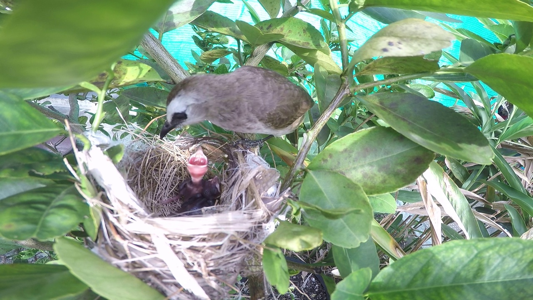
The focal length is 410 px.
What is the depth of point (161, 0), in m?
0.172
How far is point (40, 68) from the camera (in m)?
0.186
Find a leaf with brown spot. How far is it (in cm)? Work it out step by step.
Pixel: (375, 159)
Endpoints: (315, 157), (430, 161)
Span in the image = √((430 − 315)² + (161 − 157)²) = 115 px
Actual span ≈ 9.0 cm
Distance = focal length × actual span ÷ span in the image = 410 × 9.0 ÷ 115 = 32.1 cm
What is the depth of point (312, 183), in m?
0.306
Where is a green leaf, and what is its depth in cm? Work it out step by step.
Pixel: (431, 125)
Endpoints: (357, 98), (493, 155)
Span in the image = √((493 − 357)² + (155 − 98)²) = 147 px
Actual span ≈ 11.0 cm
Distance = focal length × actual span ÷ span in the image = 410 × 11.0 ÷ 147 = 30.7 cm
